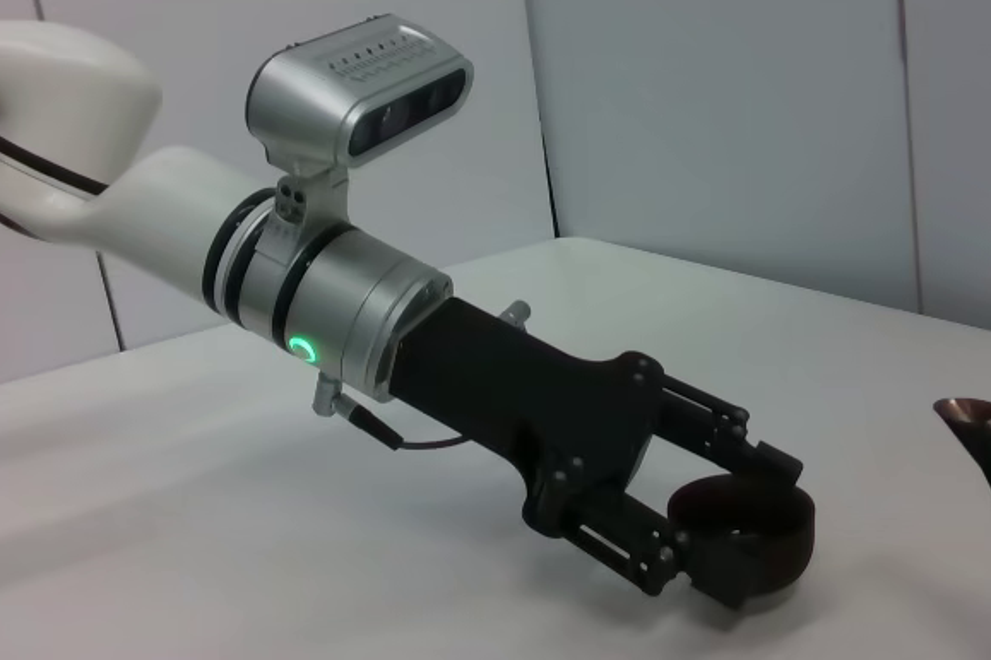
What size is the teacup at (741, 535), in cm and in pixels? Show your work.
True span ≈ 4.9 cm
Endpoints: (741, 477), (741, 606)
Span in the image = 606 − 477 = 129 px
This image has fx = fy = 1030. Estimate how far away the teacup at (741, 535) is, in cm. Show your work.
Distance from the camera = focal length × true span ÷ span in the image = 1030 × 4.9 ÷ 129 = 39.1 cm
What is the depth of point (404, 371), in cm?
38.9
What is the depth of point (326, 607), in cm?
41.2
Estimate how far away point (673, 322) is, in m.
0.702
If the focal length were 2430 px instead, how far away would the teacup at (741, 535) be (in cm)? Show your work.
Distance from the camera = focal length × true span ÷ span in the image = 2430 × 4.9 ÷ 129 = 92.3 cm
